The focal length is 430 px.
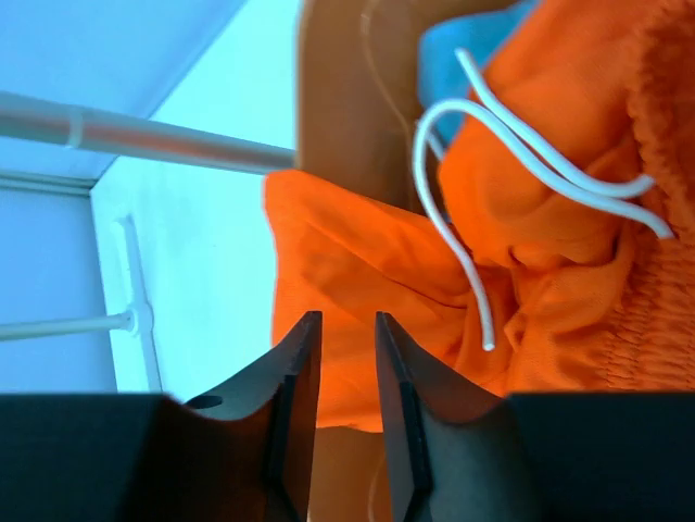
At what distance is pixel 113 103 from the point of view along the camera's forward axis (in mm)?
702

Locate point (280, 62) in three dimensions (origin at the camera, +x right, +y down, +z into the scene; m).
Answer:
(-0.085, -0.242, 0.504)

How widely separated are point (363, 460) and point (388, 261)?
0.423ft

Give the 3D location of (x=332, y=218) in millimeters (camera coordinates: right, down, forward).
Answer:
(-11, -27, 239)

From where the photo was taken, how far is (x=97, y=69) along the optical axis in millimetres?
622

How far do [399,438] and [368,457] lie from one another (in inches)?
8.38

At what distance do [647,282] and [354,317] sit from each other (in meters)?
0.14

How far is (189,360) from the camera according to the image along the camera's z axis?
2.088 feet

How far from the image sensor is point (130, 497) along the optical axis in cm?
3.0

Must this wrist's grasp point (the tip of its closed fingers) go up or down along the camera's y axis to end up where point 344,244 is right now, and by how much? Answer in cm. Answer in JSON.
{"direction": "up", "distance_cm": 3.2}

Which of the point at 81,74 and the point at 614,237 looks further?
the point at 81,74

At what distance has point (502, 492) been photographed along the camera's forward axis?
1.46 inches

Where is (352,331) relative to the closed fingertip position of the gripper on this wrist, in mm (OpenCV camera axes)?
(2, 16, 84)

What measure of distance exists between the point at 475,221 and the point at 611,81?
8.3cm

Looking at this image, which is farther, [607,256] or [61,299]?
[61,299]

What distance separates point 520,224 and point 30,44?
67.8cm

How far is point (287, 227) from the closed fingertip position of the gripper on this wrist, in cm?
10.7

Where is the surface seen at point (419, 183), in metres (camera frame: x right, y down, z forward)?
(0.039, -0.047, 0.243)

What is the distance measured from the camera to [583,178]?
0.568ft

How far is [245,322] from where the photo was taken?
0.55 meters

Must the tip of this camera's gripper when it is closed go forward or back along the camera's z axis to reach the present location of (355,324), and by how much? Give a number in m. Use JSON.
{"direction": "forward", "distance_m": 0.085}

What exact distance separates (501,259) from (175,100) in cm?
62.2

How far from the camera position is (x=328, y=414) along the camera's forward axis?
229 mm

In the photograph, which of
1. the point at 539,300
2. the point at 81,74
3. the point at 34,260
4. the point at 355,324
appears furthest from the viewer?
the point at 34,260

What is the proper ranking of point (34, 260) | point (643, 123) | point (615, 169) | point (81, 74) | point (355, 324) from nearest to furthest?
point (643, 123)
point (615, 169)
point (355, 324)
point (81, 74)
point (34, 260)

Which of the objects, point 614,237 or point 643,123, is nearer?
point 643,123

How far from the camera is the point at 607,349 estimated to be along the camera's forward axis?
0.612 feet
